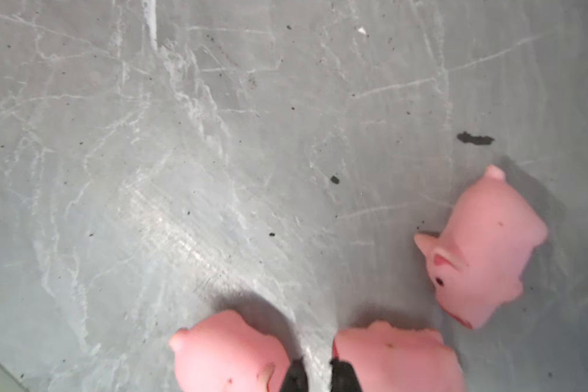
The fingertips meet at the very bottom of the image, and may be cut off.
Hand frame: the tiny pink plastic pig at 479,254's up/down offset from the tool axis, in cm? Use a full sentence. Relative to where the jaws point in the wrist view, the tiny pink plastic pig at 479,254 is 0.6 centimetres up.
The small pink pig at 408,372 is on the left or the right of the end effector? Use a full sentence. To grasp the small pink pig at 408,372, the jaws have to slide right.
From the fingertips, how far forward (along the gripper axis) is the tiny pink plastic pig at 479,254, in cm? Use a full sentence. Ignoring sideways offset, the tiny pink plastic pig at 479,254 is ahead of the fingertips along the gripper's pointing direction by 3.6 centimetres.
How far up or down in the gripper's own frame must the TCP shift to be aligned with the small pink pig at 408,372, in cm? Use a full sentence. For the arm to point straight at the small pink pig at 408,372, its up/down shift in gripper coordinates is 3.0 centimetres down.
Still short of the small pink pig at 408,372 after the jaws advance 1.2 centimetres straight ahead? yes
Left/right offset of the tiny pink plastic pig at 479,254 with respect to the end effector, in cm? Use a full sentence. The horizontal offset in the image from the tool tip to the tiny pink plastic pig at 479,254 is 5.2 centimetres right.
